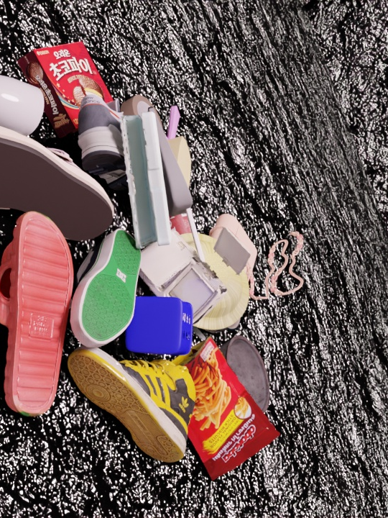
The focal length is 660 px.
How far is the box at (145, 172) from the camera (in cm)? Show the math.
Edge pixels: (140, 113), (158, 244)
Real size across the view ≈ 19.8 cm
Size in pixels = sqrt((158 - 140)^2 + (244 - 113)^2) = 132 px
Depth = focal length * real size / size in pixels = 660 * 19.8 / 132 = 99.0 cm
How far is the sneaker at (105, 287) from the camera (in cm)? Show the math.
Edge pixels: (114, 230), (98, 347)
Real size across the view ≈ 16.5 cm
Size in pixels = sqrt((114 - 98)^2 + (347 - 230)^2) = 118 px
Depth = focal length * real size / size in pixels = 660 * 16.5 / 118 = 92.3 cm
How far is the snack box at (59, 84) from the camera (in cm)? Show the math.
Edge pixels: (32, 50), (76, 131)
Real size across the view ≈ 15.1 cm
Size in pixels = sqrt((76 - 32)^2 + (131 - 50)^2) = 92 px
Depth = focal length * real size / size in pixels = 660 * 15.1 / 92 = 108.3 cm
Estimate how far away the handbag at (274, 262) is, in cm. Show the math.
Edge pixels: (210, 234), (303, 235)
Real size across the view ≈ 18.4 cm
Size in pixels = sqrt((303 - 210)^2 + (235 - 234)^2) = 93 px
Depth = focal length * real size / size in pixels = 660 * 18.4 / 93 = 130.6 cm
